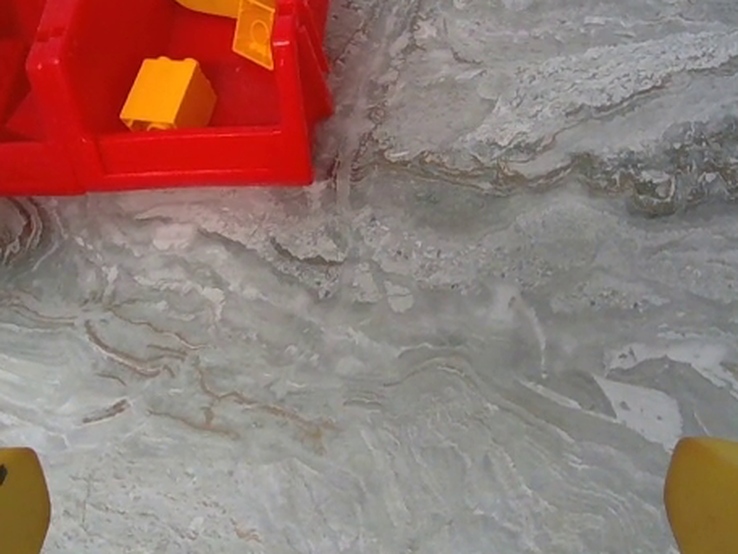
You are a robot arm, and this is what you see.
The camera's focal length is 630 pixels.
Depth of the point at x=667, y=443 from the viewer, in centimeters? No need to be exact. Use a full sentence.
The point at x=667, y=443 sits 25cm from the camera.
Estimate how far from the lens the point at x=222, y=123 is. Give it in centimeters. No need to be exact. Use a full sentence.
From where the picture was taken, the point at x=222, y=123 is about 34cm away.
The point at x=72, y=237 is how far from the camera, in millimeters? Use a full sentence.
Seen from the camera, the point at x=72, y=237 lies at a depth of 340mm.
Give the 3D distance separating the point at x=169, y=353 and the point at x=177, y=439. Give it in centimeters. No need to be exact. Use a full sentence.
The point at x=169, y=353 and the point at x=177, y=439 sit about 4cm from each other.
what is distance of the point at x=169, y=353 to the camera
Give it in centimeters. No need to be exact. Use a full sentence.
The point at x=169, y=353 lies at roughly 30cm from the camera.
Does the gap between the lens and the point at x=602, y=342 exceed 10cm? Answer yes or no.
yes
